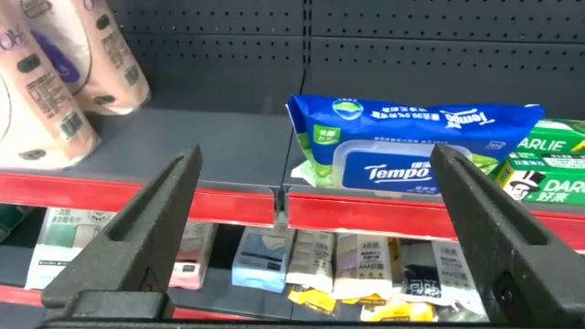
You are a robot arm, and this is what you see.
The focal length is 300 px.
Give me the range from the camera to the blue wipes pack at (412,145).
Approximately 26.2 centimetres.
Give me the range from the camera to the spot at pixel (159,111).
Approximately 44.8 centimetres.
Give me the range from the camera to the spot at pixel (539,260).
Approximately 7.4 centimetres.
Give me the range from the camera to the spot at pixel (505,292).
Approximately 8.2 centimetres.
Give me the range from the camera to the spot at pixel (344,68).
Approximately 52.3 centimetres.
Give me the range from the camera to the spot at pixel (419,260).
Approximately 61.2 centimetres.
